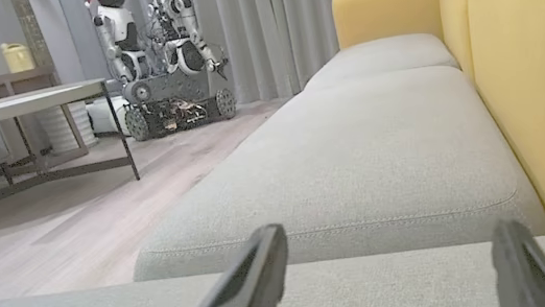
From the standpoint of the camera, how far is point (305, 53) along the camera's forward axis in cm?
386.2

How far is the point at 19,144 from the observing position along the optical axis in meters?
3.12

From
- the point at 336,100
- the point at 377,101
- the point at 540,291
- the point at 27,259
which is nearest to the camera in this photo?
the point at 540,291

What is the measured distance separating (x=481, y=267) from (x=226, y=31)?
3.73 metres

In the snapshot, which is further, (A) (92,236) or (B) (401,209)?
(A) (92,236)

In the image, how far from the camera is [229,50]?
399.4 cm

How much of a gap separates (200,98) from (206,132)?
1.206 feet

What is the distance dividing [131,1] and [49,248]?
2.57 meters

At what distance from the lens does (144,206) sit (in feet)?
6.89

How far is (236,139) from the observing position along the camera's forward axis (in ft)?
9.59

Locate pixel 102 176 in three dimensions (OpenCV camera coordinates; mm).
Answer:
(-826, 127, 2804)

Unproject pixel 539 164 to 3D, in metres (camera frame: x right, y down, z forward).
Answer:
(0.357, 0.012, 0.643)

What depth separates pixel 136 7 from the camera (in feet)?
13.34

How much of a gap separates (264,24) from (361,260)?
11.751 feet

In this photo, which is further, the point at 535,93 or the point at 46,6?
the point at 46,6

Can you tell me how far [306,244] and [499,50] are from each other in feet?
1.85

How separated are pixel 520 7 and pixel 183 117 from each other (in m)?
3.00

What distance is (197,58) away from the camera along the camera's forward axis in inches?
142.51

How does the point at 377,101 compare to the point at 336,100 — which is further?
the point at 336,100

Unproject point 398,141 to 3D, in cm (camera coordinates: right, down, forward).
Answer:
(19.7, -2.0, 79.8)

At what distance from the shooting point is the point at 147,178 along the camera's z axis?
252.8 cm

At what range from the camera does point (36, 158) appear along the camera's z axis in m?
3.11

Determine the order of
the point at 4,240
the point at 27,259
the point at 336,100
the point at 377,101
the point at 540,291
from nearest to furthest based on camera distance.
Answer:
1. the point at 540,291
2. the point at 377,101
3. the point at 336,100
4. the point at 27,259
5. the point at 4,240
